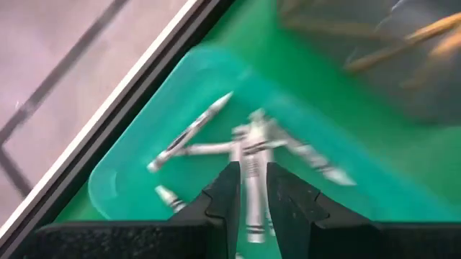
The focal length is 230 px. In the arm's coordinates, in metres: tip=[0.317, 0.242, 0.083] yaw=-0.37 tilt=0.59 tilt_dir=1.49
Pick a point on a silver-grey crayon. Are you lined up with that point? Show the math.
Silver-grey crayon: pixel (252, 180)
Where the gripper would land: (265, 176)
Error right in the image ≈ -0.009 m
Error up in the image ≈ -0.004 m
Image right, in the arm's axes = (cos(yaw), sin(yaw)) = (cos(-0.37), sin(-0.37)) = (0.932, -0.362)
Image up, in the arm's axes = (-sin(yaw), cos(yaw)) = (0.362, 0.932)
Move = error right · image right + error up · image up = -0.009 · (0.932, -0.362) + (-0.004) · (0.362, 0.932) = (-0.010, 0.000) m
Target = tip + move = (0.317, 0.242) + (-0.010, 0.000) = (0.307, 0.242) m
Length of the move = √((-0.010)² + 0.000²) = 0.010 m
Lined up (within 0.02 m)? 0.010 < 0.02, so yes
